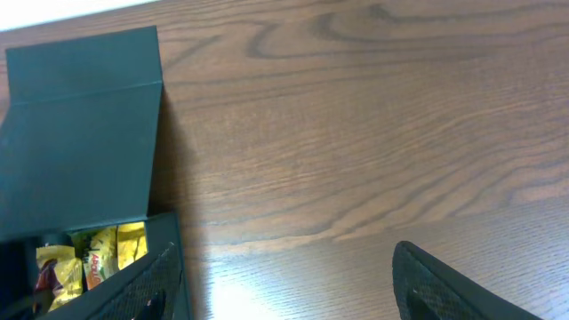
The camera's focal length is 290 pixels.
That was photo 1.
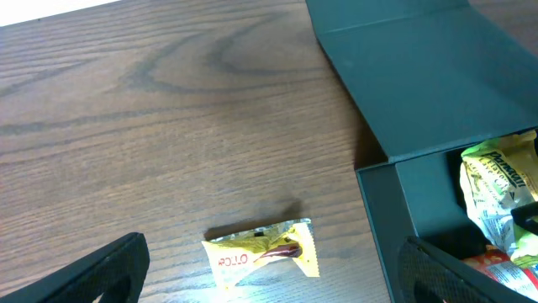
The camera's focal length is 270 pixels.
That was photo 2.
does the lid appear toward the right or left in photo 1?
left
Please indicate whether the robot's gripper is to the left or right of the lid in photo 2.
left
